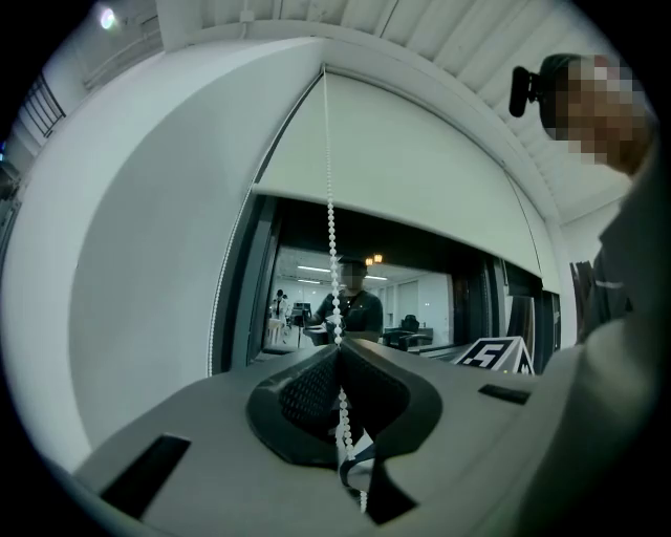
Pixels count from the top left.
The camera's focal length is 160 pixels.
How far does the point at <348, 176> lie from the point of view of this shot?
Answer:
13.5 in.
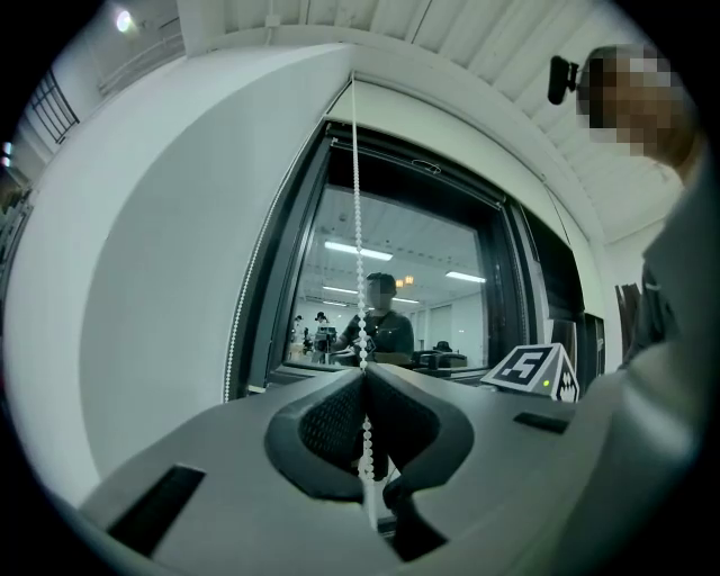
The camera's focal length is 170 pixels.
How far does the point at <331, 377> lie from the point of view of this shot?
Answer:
3.5 in.
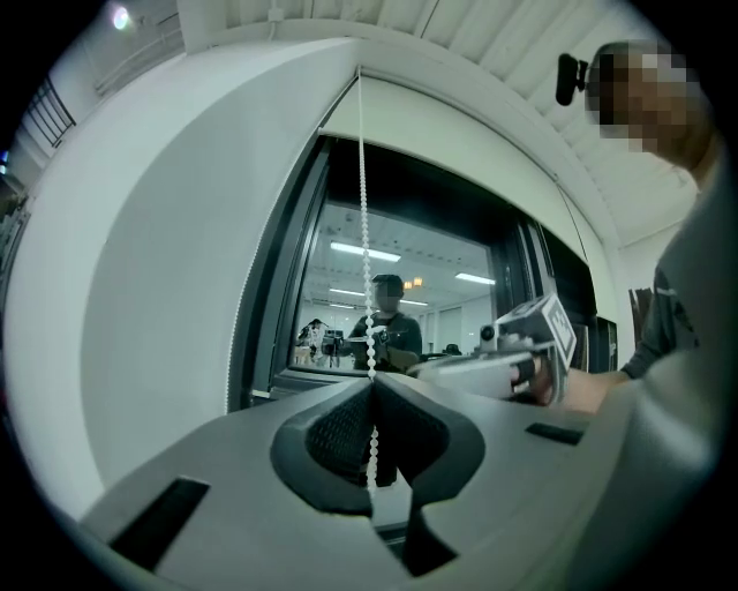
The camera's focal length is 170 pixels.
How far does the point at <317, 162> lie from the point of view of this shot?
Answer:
15.9 in.
